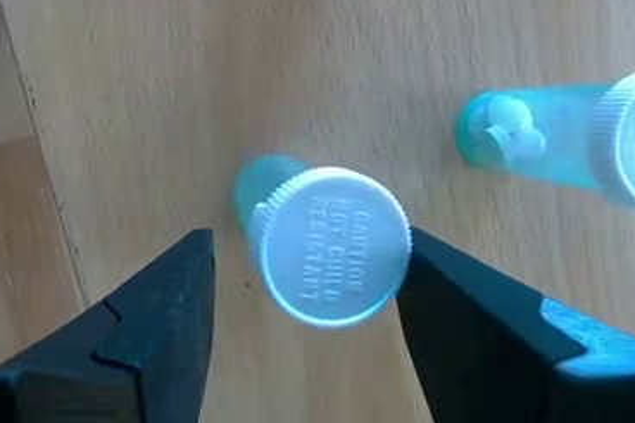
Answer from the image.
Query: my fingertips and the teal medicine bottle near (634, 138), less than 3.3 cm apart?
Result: no
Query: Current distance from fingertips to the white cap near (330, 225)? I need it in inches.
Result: 0.8
